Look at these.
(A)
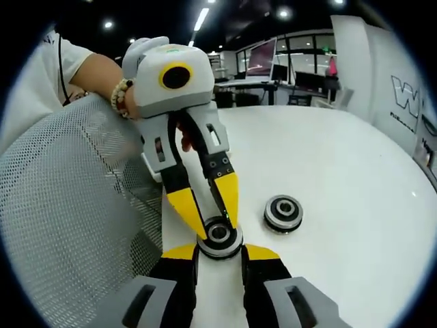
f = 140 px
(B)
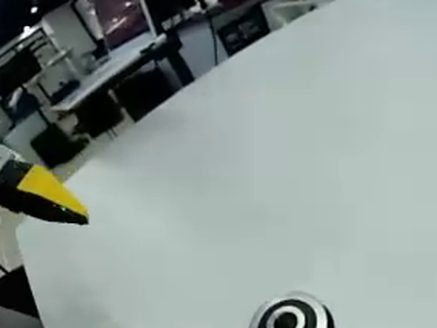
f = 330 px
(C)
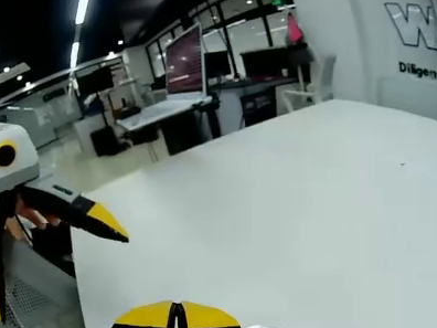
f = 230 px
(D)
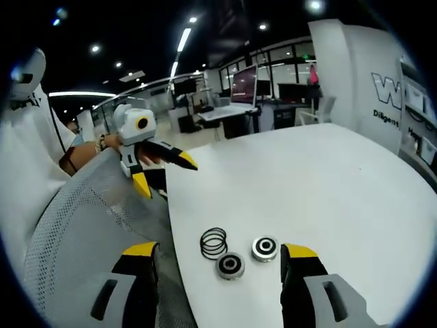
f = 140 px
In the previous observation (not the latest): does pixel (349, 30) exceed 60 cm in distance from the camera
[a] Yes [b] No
a
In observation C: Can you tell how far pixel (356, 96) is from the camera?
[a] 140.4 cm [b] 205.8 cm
a
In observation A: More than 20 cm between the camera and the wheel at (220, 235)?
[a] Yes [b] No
b
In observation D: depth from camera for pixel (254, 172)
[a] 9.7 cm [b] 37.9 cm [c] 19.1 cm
b
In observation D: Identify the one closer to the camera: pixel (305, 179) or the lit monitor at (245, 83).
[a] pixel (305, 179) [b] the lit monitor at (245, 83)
a
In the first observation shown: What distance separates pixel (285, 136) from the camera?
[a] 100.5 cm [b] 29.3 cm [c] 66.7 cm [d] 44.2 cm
b
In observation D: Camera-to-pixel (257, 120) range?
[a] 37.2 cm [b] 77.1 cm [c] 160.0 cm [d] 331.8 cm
b
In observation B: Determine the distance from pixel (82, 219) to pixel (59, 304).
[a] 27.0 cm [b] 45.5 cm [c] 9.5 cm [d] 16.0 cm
d
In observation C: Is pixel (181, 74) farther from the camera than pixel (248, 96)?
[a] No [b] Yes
a
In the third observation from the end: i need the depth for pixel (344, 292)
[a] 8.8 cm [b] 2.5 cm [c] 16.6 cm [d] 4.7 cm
c
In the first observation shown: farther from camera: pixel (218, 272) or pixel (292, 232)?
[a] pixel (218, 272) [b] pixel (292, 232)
b
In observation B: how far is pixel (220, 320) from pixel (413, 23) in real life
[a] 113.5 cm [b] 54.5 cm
b
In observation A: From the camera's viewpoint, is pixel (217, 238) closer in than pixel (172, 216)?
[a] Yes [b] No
a
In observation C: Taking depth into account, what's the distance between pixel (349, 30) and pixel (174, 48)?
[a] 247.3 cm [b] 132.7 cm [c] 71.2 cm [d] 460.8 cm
b
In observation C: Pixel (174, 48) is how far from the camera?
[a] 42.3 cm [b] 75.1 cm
b
